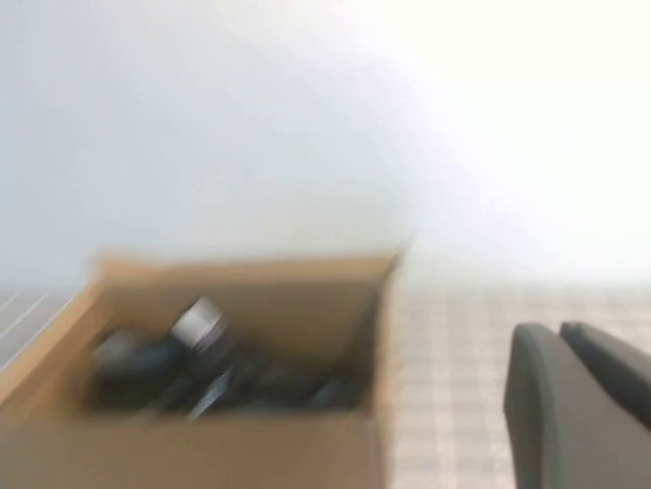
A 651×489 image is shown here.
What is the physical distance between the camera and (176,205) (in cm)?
84.0

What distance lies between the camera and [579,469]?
68mm

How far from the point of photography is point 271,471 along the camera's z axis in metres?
0.454

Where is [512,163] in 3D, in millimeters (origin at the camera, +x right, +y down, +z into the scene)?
(238, -108, 751)

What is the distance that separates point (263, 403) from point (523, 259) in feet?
1.375

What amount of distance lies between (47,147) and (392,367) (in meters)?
0.590

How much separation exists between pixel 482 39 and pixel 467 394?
15.39 inches

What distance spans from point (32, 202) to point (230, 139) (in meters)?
0.310

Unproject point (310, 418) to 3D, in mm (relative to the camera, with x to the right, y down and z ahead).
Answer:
(-5, 117, 431)

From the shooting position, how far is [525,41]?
68.4 centimetres

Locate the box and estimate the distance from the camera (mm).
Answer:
(202,449), 453 mm

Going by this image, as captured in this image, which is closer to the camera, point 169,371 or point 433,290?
point 169,371

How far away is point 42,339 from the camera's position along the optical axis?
556 millimetres

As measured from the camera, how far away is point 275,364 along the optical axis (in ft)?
1.909

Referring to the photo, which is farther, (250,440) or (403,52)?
(403,52)

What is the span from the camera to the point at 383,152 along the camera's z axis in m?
0.771

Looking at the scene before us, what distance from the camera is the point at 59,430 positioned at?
1.508ft
